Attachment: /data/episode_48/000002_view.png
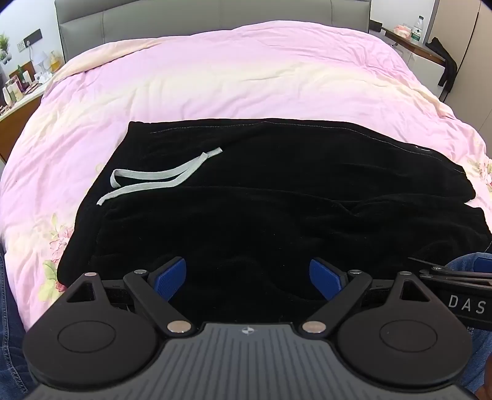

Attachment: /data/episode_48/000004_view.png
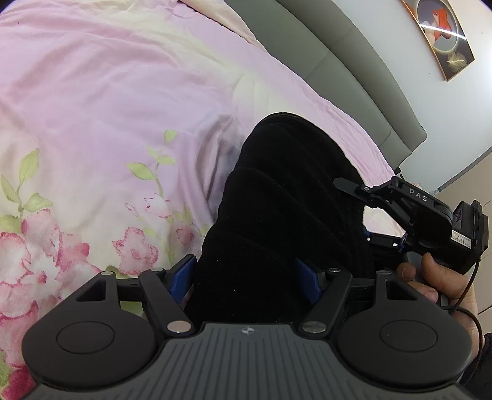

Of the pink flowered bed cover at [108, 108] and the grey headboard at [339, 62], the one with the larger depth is the grey headboard.
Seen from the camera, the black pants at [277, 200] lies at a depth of 15.1 centimetres.
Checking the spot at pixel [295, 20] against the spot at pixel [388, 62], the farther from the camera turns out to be the spot at pixel [388, 62].
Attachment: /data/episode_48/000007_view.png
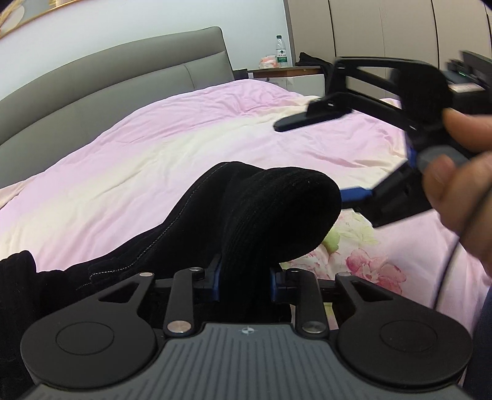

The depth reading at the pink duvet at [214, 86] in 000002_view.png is 57.5 centimetres.
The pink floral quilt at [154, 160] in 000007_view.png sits 52.7 centimetres from the camera.
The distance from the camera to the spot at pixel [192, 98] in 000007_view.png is 84.1 centimetres.
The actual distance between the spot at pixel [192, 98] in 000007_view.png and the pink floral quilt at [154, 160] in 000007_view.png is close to 44.8 centimetres.
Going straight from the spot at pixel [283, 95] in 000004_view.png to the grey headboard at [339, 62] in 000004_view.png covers 71.3 centimetres.
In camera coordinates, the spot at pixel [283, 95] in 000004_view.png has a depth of 58.7 centimetres.
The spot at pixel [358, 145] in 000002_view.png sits 44.6 centimetres from the camera.
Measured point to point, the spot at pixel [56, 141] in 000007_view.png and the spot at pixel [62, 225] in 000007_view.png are 77.4 centimetres apart.
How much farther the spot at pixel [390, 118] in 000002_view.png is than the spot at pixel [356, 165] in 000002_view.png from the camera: 14.3 centimetres.
